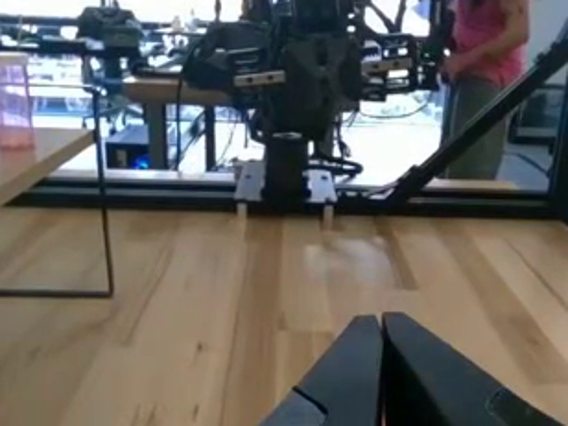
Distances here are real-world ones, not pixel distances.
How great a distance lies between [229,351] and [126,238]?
25.9 cm

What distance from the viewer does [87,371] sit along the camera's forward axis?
0.421m

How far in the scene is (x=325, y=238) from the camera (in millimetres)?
675

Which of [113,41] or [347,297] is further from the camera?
[113,41]

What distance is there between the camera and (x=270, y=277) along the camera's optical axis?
0.574 m

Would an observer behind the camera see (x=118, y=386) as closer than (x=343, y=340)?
No

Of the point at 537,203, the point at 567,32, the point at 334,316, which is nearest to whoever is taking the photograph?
the point at 334,316

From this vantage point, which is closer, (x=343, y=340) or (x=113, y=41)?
(x=343, y=340)

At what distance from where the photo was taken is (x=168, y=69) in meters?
2.282

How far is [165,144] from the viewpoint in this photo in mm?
2102

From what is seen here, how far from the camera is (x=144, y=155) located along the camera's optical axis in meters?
2.640

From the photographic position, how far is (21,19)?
4.030 m

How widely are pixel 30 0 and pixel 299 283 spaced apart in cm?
405.4

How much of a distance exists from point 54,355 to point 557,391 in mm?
362

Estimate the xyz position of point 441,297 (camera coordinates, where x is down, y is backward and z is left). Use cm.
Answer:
(7.9, -54.1, -14.6)

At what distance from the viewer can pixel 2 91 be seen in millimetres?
396

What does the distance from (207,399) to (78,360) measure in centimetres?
10.7

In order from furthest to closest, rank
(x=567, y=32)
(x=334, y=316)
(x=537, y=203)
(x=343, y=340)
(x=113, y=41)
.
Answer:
(x=113, y=41)
(x=537, y=203)
(x=567, y=32)
(x=334, y=316)
(x=343, y=340)

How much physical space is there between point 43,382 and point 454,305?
0.338 meters

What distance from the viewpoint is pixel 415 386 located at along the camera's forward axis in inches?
3.00

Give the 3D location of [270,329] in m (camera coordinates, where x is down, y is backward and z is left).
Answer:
(0.094, -0.481, 0.010)

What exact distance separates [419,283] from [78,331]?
0.309 meters

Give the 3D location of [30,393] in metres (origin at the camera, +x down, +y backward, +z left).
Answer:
(0.119, -0.397, 0.165)
